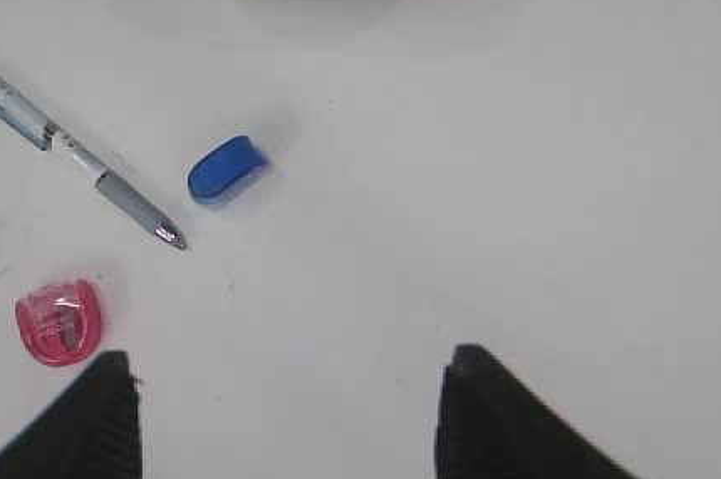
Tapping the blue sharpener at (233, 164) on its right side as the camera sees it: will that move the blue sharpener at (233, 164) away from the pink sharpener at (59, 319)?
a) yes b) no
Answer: b)
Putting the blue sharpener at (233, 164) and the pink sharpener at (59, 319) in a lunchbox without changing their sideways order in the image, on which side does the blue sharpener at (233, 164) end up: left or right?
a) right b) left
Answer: a)
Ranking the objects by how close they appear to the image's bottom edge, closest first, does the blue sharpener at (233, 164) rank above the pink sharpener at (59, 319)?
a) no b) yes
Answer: a)
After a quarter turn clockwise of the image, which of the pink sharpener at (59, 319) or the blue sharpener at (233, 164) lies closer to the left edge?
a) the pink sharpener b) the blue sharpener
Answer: a)
